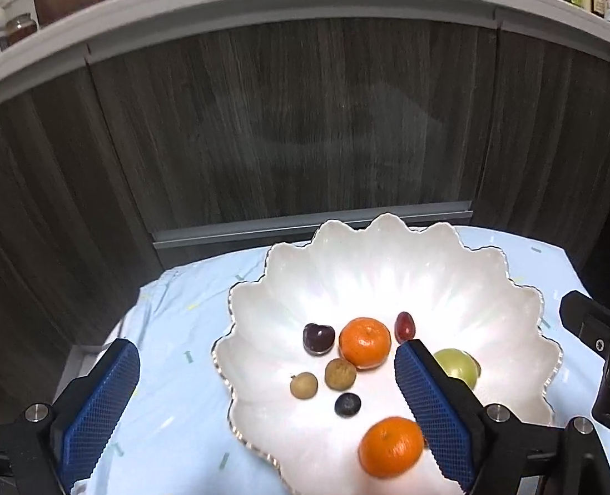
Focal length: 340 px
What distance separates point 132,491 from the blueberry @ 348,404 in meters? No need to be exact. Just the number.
0.19
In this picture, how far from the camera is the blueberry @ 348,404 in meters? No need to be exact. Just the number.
0.25
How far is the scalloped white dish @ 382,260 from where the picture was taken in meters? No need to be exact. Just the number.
0.35
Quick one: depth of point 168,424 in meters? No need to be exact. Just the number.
0.25
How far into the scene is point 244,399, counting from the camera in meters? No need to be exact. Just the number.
0.23
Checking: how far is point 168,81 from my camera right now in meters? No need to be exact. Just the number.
0.39
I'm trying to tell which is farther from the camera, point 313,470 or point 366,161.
point 366,161
